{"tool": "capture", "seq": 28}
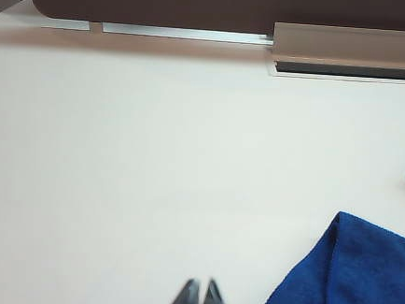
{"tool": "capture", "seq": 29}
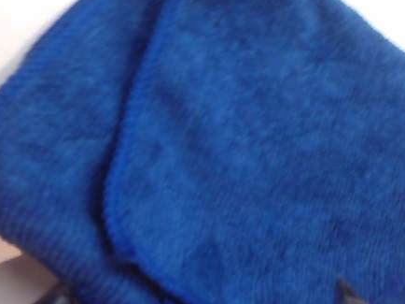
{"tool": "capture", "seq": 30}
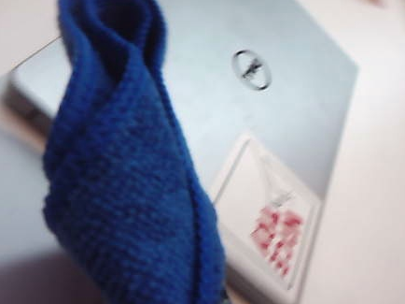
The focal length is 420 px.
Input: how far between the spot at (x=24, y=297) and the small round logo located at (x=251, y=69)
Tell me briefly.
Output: That's roughly 24.3 cm.
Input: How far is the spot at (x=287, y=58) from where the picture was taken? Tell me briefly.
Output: The spot at (x=287, y=58) sits about 41.2 cm away.
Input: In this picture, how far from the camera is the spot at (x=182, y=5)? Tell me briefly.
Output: Roughly 35.1 cm from the viewpoint.
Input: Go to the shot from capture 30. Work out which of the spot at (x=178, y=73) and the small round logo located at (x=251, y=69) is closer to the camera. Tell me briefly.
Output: It's the spot at (x=178, y=73).
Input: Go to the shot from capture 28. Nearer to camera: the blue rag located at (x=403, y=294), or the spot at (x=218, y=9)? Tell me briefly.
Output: The blue rag located at (x=403, y=294), it seems.
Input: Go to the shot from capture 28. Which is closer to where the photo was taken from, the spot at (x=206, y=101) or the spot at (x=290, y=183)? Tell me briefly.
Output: The spot at (x=290, y=183), I think.
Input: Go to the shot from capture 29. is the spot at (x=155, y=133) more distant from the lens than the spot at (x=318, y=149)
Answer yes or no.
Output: no
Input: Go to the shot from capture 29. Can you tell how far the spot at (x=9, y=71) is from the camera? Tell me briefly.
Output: Roughly 13.1 cm from the viewpoint.
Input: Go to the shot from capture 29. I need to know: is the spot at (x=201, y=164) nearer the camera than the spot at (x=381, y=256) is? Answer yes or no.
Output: yes
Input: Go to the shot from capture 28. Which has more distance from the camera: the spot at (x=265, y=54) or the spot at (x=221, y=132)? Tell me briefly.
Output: My answer is the spot at (x=265, y=54).
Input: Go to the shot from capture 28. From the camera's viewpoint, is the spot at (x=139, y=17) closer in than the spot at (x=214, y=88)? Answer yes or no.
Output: no
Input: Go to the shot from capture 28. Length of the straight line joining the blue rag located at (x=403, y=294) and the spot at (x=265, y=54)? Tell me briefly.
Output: Close to 52.9 cm.
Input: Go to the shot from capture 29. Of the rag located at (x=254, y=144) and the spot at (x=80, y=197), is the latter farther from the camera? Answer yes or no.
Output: no
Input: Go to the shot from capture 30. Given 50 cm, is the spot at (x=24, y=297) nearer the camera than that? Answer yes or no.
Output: yes
